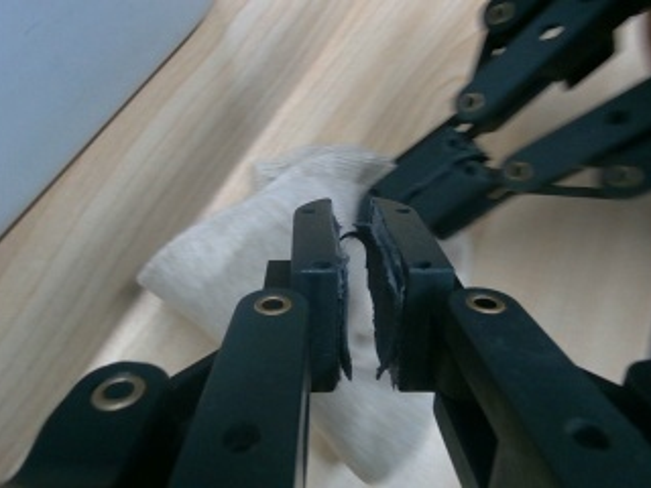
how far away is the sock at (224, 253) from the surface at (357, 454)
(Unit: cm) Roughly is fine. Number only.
6

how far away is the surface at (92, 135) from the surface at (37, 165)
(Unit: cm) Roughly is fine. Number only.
2

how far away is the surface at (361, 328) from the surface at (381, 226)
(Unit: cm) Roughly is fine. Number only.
5

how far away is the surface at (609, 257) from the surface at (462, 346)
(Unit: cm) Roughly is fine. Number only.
15

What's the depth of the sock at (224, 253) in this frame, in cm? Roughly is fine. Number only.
12

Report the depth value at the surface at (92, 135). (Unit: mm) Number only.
143

